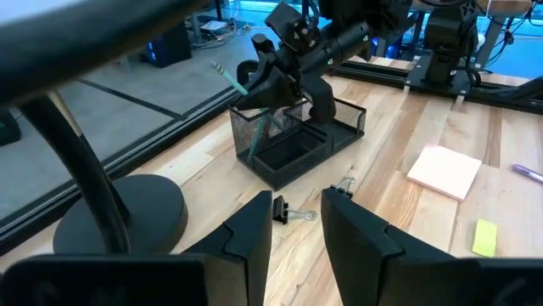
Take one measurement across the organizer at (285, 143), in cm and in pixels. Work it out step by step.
Actual size ≈ 21.3 cm
Edge pixels: (236, 149), (358, 139)
Size in pixels = √((358 - 236)² + (149 - 139)²) = 122 px
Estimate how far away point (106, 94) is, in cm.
282.3
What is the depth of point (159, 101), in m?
2.615
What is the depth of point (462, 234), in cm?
32.4
